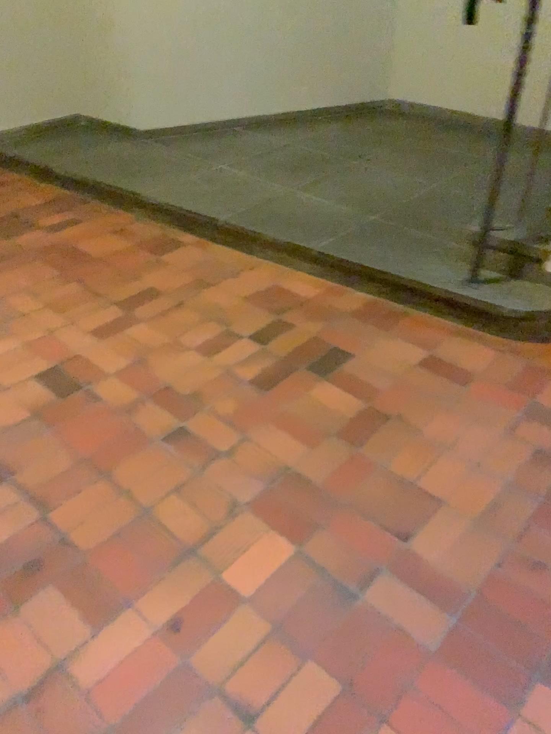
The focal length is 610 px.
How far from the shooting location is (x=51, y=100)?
4105 millimetres

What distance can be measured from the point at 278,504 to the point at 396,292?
125 cm

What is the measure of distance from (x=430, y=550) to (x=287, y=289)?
1.44 m

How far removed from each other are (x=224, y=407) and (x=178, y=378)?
0.79 feet

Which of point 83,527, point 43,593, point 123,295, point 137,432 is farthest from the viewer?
point 123,295

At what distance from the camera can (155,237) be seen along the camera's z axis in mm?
3170

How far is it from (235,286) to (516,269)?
1.20 metres

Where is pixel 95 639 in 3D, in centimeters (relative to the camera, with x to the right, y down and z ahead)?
(-42, 66, 143)

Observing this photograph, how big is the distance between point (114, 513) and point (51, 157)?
284 cm

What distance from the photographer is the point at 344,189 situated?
10.9 ft

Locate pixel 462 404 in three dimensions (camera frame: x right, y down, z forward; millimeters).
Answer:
(651, 157, 2107)

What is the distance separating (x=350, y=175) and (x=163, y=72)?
4.70 ft

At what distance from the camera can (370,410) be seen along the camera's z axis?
2.08 meters

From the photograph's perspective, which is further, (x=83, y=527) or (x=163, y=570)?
(x=83, y=527)

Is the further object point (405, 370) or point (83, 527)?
point (405, 370)

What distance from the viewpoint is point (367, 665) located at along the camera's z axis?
54.5 inches

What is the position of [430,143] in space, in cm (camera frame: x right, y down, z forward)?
(102, -141, 398)

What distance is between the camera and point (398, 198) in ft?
10.6

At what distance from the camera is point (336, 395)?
84.5 inches

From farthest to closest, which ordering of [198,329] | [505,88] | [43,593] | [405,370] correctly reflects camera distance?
[505,88] → [198,329] → [405,370] → [43,593]

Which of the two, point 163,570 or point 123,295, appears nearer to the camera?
point 163,570

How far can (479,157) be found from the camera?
148 inches

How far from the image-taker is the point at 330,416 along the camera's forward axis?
6.77 ft
